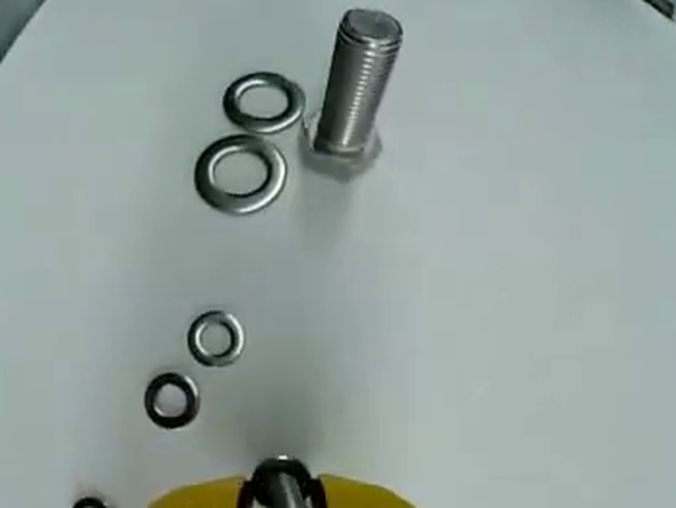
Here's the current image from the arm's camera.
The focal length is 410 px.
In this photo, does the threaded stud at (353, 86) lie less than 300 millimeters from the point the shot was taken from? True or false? true
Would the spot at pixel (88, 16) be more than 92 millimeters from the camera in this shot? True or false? true
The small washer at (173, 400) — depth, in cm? 12.4 centimeters
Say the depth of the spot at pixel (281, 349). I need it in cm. 13.7 centimeters
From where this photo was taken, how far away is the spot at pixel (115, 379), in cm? 12.3 centimeters
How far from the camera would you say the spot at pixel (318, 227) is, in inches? 6.1 inches
